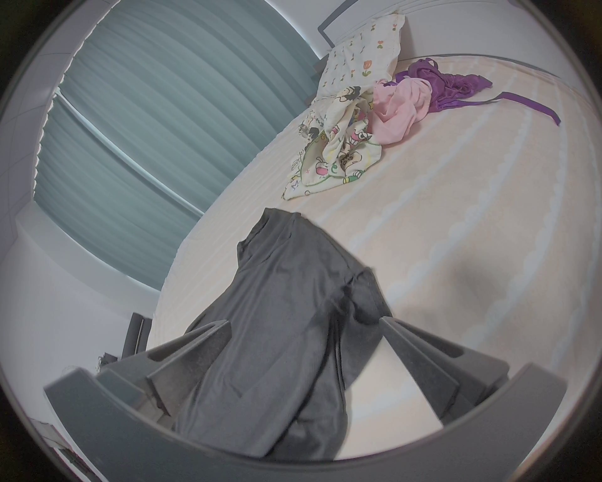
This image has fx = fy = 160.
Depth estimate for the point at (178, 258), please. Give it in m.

1.015

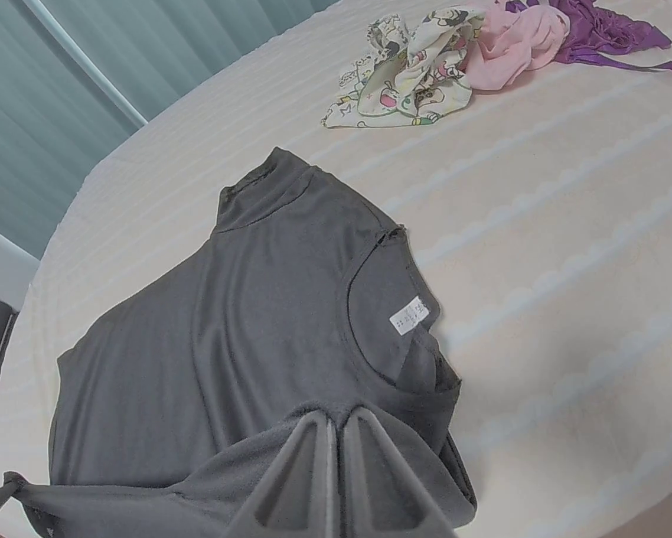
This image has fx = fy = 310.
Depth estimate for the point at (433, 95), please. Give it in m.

0.360

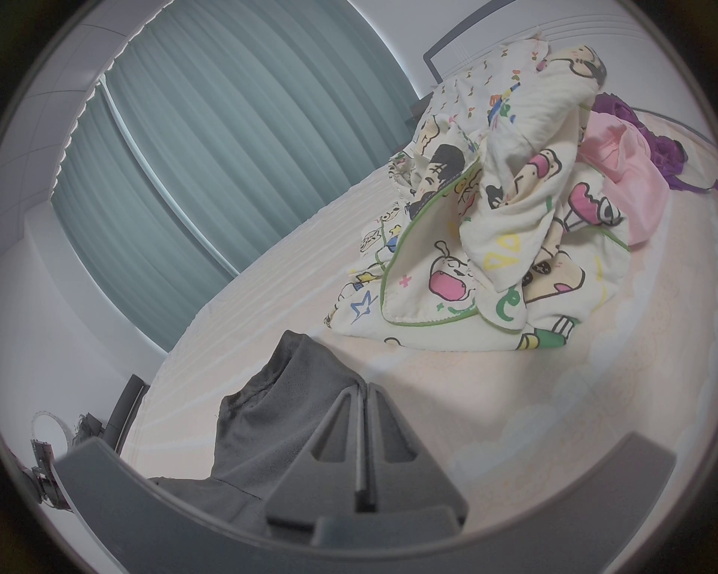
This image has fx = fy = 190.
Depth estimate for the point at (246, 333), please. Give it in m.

0.303

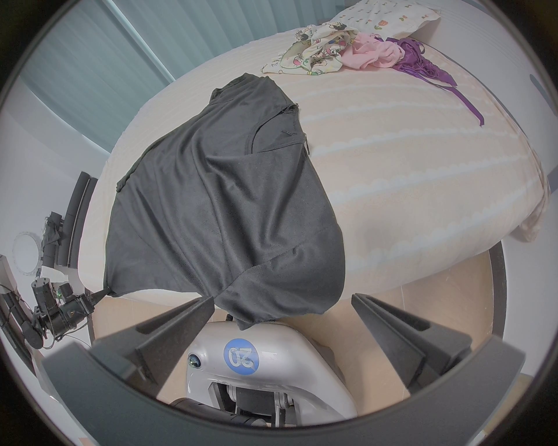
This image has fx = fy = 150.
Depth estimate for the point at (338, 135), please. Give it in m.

0.194

